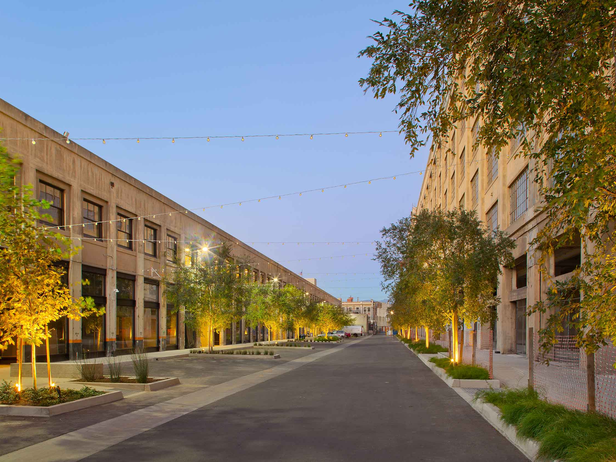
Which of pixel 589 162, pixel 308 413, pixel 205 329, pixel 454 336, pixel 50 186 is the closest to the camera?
pixel 589 162

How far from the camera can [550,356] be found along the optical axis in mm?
16885

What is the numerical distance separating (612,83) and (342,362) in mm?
23934

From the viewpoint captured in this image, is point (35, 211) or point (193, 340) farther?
point (193, 340)

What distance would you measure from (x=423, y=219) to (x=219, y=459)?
17.5m

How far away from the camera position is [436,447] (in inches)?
343

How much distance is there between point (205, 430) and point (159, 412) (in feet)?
7.92

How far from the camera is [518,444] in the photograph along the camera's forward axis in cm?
873

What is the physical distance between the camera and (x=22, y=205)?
12934mm

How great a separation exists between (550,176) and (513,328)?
30726 millimetres

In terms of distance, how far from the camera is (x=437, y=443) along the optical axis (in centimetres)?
898

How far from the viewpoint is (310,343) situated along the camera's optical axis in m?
61.0

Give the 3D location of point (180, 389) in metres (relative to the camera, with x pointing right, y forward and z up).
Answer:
(-3.70, 16.42, -4.60)

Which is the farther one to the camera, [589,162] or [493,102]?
[493,102]

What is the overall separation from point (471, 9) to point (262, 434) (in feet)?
24.3

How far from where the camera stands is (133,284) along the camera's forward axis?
35.8 metres

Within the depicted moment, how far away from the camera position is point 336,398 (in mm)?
14537

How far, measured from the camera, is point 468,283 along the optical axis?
20671 mm

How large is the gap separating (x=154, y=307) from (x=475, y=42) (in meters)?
34.1

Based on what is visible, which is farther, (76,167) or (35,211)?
(76,167)

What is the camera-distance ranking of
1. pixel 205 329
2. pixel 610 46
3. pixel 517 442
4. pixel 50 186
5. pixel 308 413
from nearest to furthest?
pixel 610 46, pixel 517 442, pixel 308 413, pixel 50 186, pixel 205 329

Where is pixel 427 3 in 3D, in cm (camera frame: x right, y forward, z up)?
(161, 768, 307)

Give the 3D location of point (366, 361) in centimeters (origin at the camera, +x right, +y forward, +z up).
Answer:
(314, 3059, -701)
